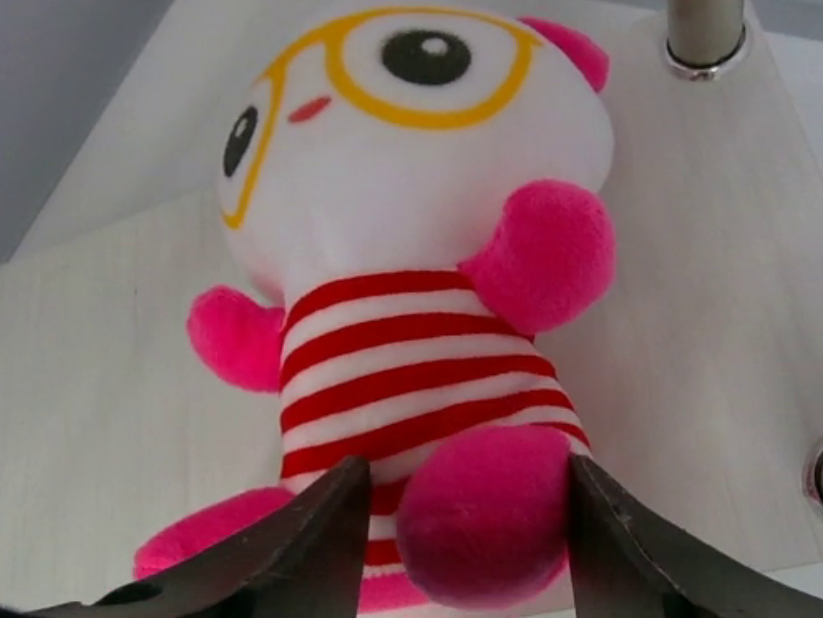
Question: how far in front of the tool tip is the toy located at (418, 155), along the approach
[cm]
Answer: 5.6 cm along the approach axis.

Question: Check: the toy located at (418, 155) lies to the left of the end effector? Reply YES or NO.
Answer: YES.

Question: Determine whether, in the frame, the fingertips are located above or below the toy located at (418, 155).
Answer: The fingertips appear below the toy located at (418, 155) in the frame.

